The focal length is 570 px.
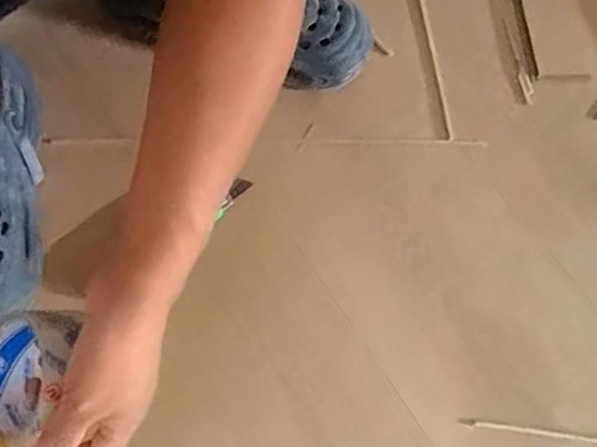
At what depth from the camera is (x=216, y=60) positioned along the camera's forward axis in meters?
0.341

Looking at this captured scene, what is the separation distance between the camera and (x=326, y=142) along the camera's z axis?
58.5 cm

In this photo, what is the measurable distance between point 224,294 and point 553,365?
307mm

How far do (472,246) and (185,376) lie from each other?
30.1 cm

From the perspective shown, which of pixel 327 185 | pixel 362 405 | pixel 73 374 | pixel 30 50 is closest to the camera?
pixel 73 374

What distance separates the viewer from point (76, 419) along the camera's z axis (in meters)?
0.361

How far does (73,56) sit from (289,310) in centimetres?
38.5

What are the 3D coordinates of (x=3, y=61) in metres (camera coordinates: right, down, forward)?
(-0.288, -0.159, 0.568)

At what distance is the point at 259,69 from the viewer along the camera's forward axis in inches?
13.80

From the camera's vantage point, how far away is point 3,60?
0.568 meters

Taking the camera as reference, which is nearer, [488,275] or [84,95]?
[488,275]

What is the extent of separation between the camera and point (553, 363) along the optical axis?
0.511m

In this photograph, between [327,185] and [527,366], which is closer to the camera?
[527,366]

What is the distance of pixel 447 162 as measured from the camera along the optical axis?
0.589 m

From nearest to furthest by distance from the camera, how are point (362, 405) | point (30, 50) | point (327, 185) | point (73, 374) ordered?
1. point (73, 374)
2. point (362, 405)
3. point (327, 185)
4. point (30, 50)

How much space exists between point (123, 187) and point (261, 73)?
337mm

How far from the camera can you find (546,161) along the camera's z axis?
23.17 inches

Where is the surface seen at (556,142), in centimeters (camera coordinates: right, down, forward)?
(27.8, -8.8, 60.1)

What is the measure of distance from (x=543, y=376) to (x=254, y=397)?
26.1 cm

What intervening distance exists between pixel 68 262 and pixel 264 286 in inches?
7.79

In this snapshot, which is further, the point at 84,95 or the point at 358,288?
the point at 84,95

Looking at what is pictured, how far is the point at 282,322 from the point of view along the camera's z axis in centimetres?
52.8

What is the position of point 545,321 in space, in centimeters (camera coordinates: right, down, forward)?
(23.3, 9.2, 52.8)
